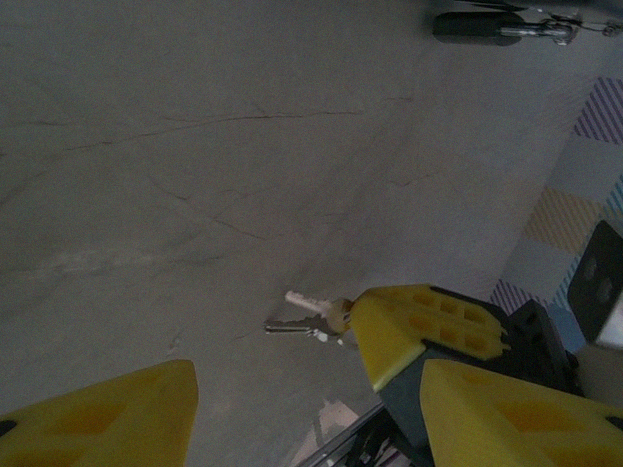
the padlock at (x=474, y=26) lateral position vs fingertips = Right by 0.07 m
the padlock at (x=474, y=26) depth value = 0.16 m
